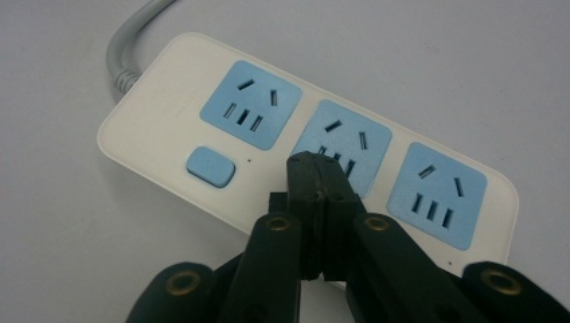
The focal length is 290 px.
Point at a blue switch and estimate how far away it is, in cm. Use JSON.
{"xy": [210, 166], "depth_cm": 11.3}
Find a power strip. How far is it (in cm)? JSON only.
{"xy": [167, 101], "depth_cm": 12.3}
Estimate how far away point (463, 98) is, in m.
0.164
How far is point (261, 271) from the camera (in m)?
0.056
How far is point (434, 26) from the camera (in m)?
0.181
